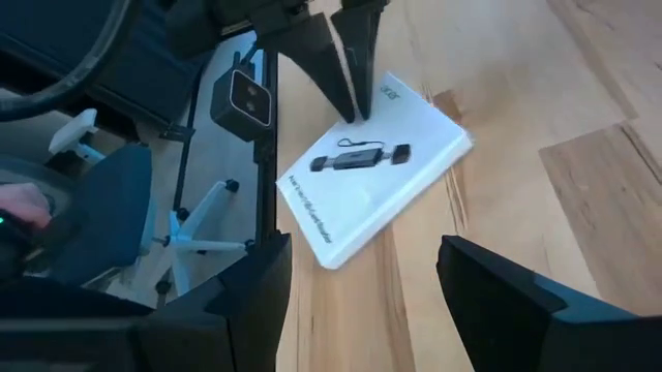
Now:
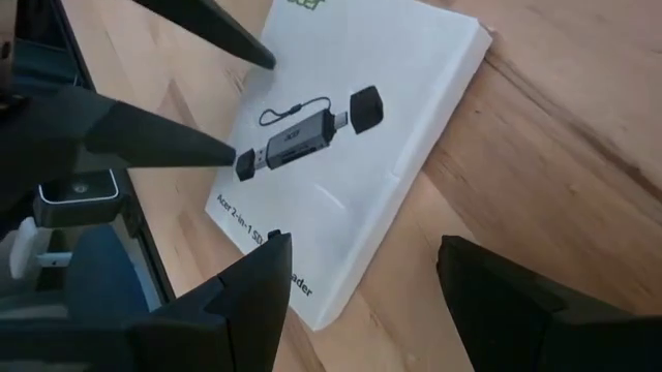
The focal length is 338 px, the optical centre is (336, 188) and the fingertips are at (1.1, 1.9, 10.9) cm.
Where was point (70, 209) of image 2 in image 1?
[239, 117]
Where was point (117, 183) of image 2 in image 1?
[271, 118]
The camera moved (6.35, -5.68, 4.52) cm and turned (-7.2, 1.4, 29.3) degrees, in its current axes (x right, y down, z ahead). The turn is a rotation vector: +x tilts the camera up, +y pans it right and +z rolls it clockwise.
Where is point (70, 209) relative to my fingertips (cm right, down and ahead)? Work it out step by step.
Same point in image 1: (239, 117)
Lens distortion: small
Corrected for the turn = (239, 117) rotated by (7.2, -1.4, -29.3) degrees = (194, 134)
Shift in x = 194 - 70 = 124 px
Pixels from centre = 194 - 336 = -142 px
Depth = (focal length * move right - pixels from centre * move ahead) / shift = (338 * 6.35 - (-142) * 4.52) / 124 = (2146.3 - (-641.84)) / 124 = 2788.14 / 124 = 22.5 cm
Right of the camera ≈ -18.0 cm
Down from the camera ≈ 1.4 cm
From the fingertips = (right, down, depth) - fingertips = (-18.0, 1.4, 22.5) - (1.1, 1.9, 10.9) = (-19.1, -0.5, 11.6) cm
Is that point where the fingertips would close? no
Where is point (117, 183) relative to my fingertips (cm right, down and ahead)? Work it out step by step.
Same point in image 1: (271, 118)
Lens distortion: small
Corrected for the turn = (271, 118) rotated by (7.2, -1.4, -29.3) degrees = (223, 119)
Shift in x = 223 - 117 = 106 px
Pixels from centre = 223 - 336 = -113 px
Depth = (focal length * move right - pixels from centre * move ahead) / shift = (338 * 6.35 - (-113) * 4.52) / 106 = (2146.3 - (-510.76)) / 106 = 2657.06 / 106 = 25.1 cm
Right of the camera ≈ -16.5 cm
Down from the camera ≈ -0.4 cm
From the fingertips = (right, down, depth) - fingertips = (-16.5, -0.4, 25.1) - (1.1, 1.9, 10.9) = (-17.6, -2.3, 14.2) cm
Is that point where the fingertips would close? no
